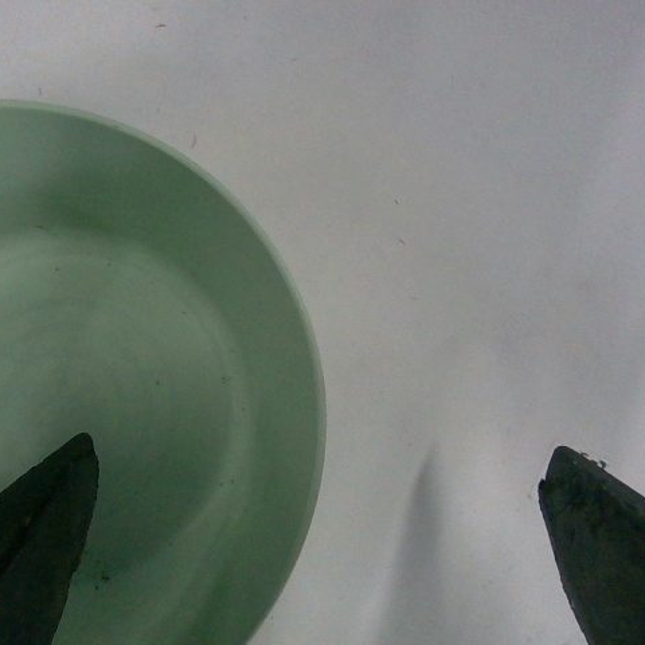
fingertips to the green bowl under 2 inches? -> No.
